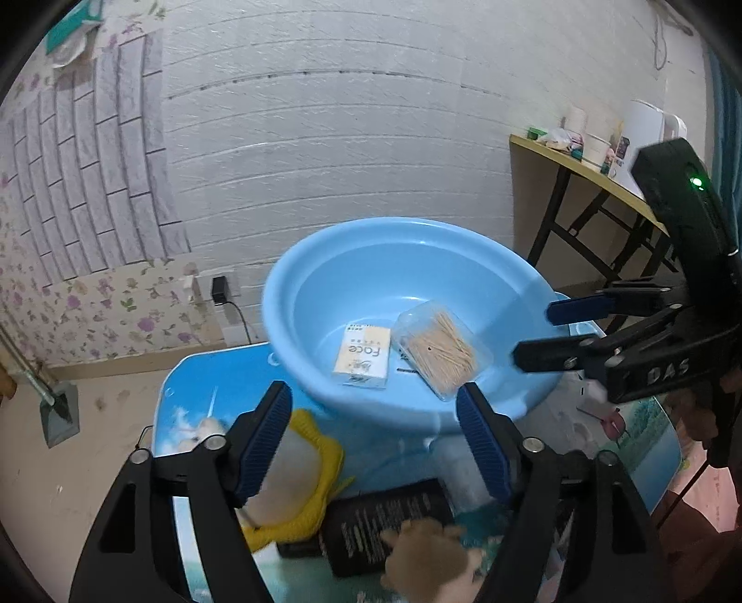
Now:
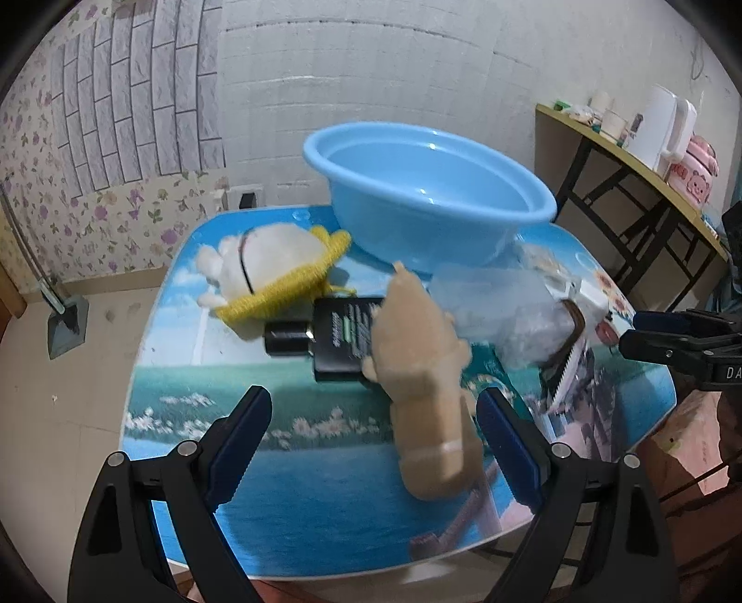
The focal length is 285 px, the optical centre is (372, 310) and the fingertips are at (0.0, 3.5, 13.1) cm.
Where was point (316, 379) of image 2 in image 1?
[334, 575]
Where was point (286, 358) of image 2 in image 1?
[300, 559]
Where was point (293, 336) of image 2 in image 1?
[306, 547]
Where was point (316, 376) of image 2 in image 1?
[334, 573]
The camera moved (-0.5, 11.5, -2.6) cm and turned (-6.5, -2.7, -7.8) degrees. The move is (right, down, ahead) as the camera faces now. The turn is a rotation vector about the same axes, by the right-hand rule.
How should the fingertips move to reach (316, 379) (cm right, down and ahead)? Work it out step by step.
Match in image 1: (334, 575)
Lens distortion: too large to triangulate
Depth ≈ 17.3 cm
Right of the camera ≈ -3.6 cm
Down from the camera ≈ 4.3 cm
Offset = (right, down, depth) - fingertips = (-3.6, 4.3, 17.3) - (0.0, 3.5, 13.1) = (-3.6, 0.8, 4.2) cm
Would closing now pinch that exact spot? no
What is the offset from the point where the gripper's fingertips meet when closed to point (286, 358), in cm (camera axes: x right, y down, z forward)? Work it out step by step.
Match in image 1: (300, 559)
Lens distortion: too large to triangulate
Depth ≈ 18.9 cm
Right of the camera ≈ -6.0 cm
Down from the camera ≈ 3.3 cm
Offset = (right, down, depth) - fingertips = (-6.0, 3.3, 18.9) - (0.0, 3.5, 13.1) = (-6.0, -0.2, 5.8) cm
Would closing now pinch that exact spot? no
